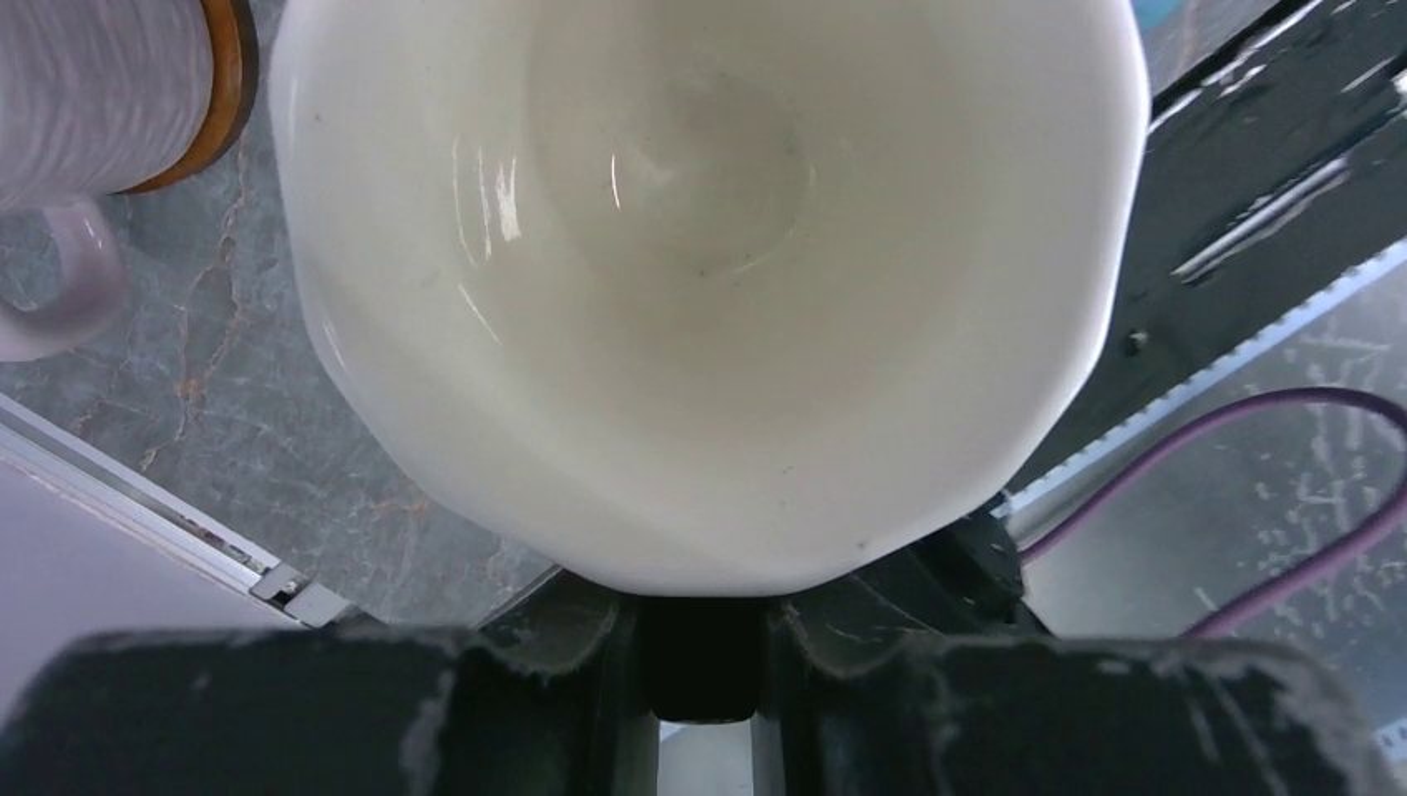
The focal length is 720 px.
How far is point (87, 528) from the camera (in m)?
0.328
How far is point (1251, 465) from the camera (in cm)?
34.9
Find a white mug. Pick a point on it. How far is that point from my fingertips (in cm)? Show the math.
Where the fingertips would meet: pixel (705, 490), depth ~ 14.9 cm
White mug: pixel (710, 232), depth ~ 12.0 cm
Ahead = object depth - fingertip depth = 12.0 - 14.9 = -2.9 cm
Right of the fingertips ~ 0.1 cm
Down from the fingertips ~ -4.7 cm
Total distance = sqrt(ahead**2 + right**2 + down**2) = sqrt((-2.9)**2 + 0.1**2 + (-4.7)**2) = 5.5 cm
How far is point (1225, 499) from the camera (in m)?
0.359
